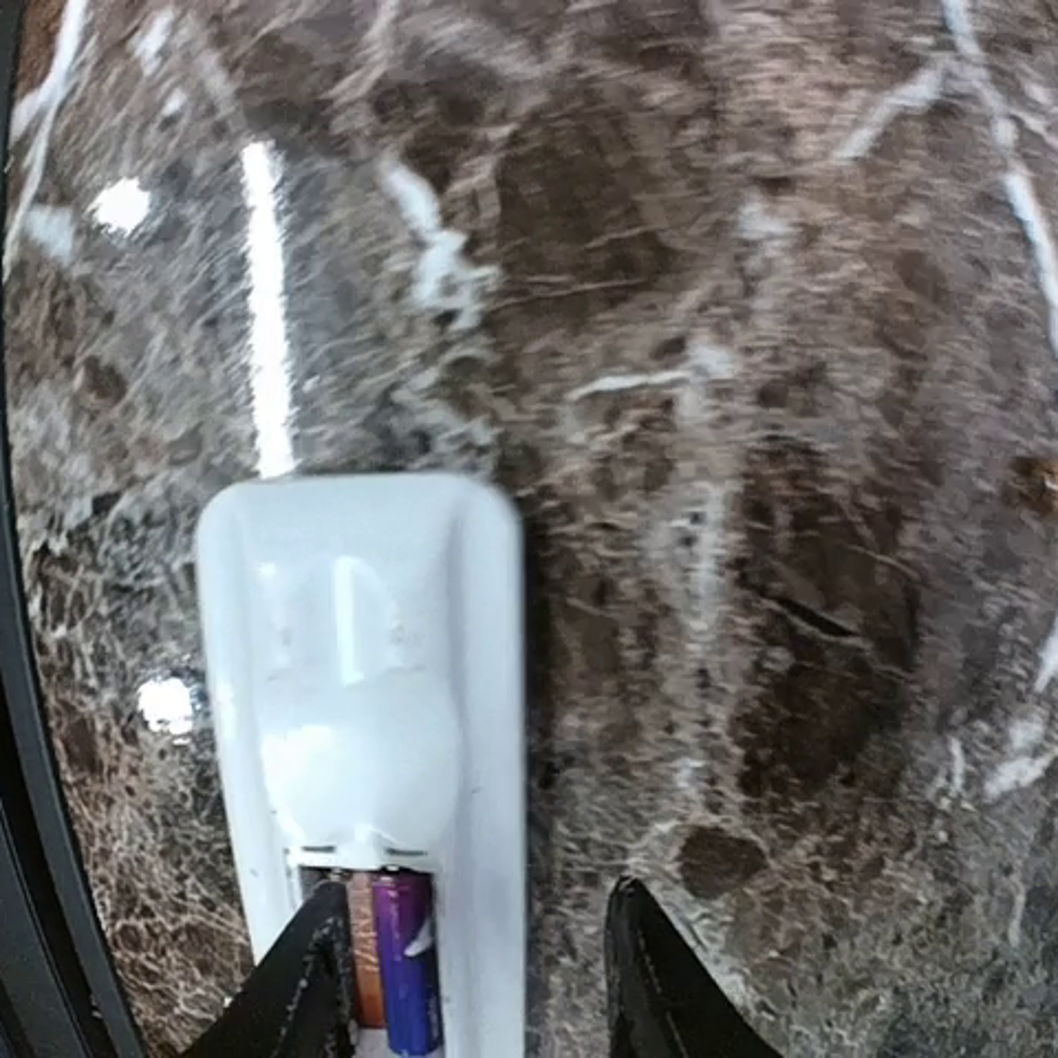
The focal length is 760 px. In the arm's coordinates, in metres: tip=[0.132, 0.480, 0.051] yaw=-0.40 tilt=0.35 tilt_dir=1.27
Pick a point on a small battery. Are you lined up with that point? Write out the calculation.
Small battery: pixel (404, 924)
Going straight down, the gripper lands at: (481, 861)
Error right in the image ≈ -0.011 m
Error up in the image ≈ -0.011 m
Image right, in the arm's axes = (cos(yaw), sin(yaw)) = (cos(-0.40), sin(-0.40)) = (0.921, -0.389)
Image up, in the arm's axes = (-sin(yaw), cos(yaw)) = (0.389, 0.921)
Move = error right * image right + error up * image up = -0.011 * (0.921, -0.389) + (-0.011) * (0.389, 0.921) = (-0.014, -0.006) m
Goal = tip + move = (0.132, 0.480) + (-0.014, -0.006) = (0.118, 0.474) m
Distance to move = sqrt((-0.014)^2 + (-0.006)^2) = 0.015 m
Lined up (within 0.02 m)? 0.015 < 0.02, so yes
